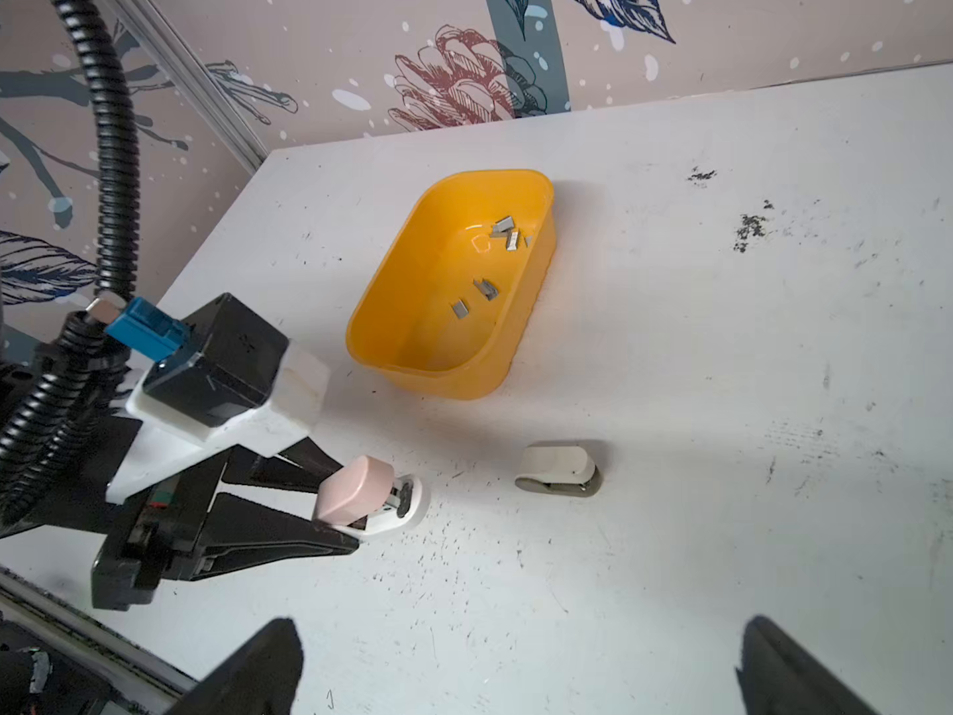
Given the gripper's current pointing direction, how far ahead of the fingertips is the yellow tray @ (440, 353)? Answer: 37.0 cm
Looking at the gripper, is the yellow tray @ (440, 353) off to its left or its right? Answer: Left
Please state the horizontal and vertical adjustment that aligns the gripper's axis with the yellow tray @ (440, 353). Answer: 7.9 cm left, 9.6 cm down
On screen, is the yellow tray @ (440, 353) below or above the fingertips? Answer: Above
